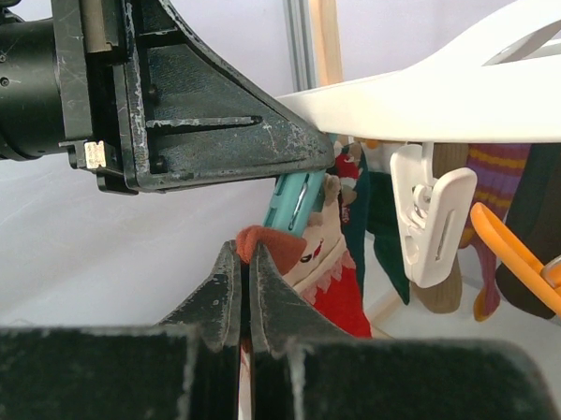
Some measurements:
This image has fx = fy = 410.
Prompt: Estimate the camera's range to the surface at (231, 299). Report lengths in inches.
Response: It's roughly 3.6 inches from the lens.

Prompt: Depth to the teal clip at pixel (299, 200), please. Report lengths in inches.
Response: 6.8 inches from the camera.

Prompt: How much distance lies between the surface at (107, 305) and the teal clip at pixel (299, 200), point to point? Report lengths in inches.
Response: 23.6 inches

